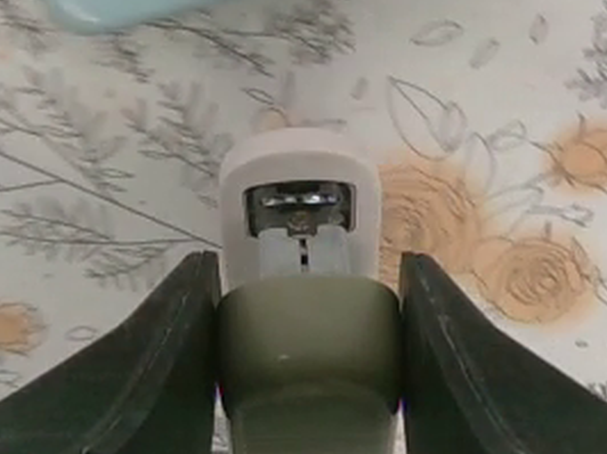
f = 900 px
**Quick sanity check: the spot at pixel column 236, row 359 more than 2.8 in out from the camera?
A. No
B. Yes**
B

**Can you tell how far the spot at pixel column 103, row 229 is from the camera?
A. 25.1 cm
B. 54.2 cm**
A

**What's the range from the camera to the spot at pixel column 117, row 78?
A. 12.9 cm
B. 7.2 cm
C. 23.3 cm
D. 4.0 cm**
C

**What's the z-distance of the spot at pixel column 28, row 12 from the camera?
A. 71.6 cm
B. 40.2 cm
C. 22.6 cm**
C

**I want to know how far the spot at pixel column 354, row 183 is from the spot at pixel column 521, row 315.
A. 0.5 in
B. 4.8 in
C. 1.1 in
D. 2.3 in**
B

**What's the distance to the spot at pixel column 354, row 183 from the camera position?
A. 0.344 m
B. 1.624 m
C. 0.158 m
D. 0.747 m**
C

